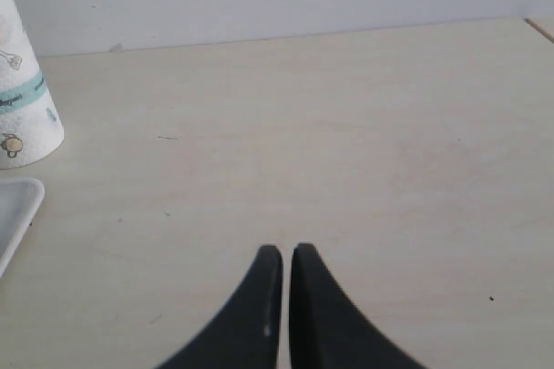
**remaining fingertip advance to the roll seen at [23, 107]? Roughly is fine.**
around 12 in

**Is the tool tip left of the roll seen at [23, 107]?**
no

